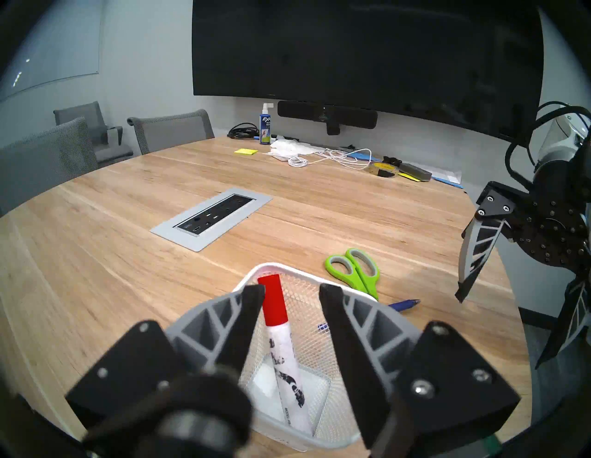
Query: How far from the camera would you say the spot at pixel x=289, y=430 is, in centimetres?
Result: It's about 8.3 cm away.
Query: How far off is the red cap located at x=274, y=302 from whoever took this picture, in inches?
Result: Approximately 6.2 in.
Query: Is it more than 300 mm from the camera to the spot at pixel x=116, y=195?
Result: yes
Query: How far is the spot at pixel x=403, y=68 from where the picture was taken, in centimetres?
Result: Depth: 76.9 cm.
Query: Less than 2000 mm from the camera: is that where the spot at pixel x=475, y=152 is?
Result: yes
